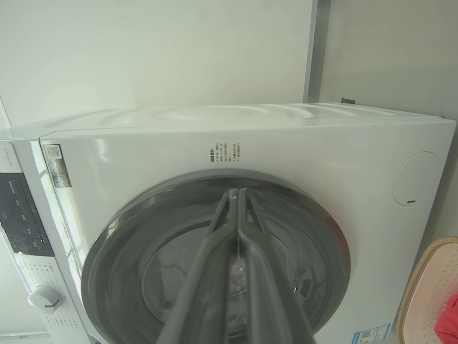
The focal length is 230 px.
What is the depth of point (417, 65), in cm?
53.2
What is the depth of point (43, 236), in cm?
42.9
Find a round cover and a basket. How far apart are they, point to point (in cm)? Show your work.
Round cover: at (416, 178), depth ≈ 45.5 cm
Basket: at (425, 286), depth ≈ 41.1 cm
Gap in the image plane ≈ 19.7 cm
Depth gap = 45.5 - 41.1 = 4.4 cm
Total distance = √(gap in the image plane² + depth gap²) = √(19.7² + 4.4²) = 20.2 cm
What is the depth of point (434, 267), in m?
0.389
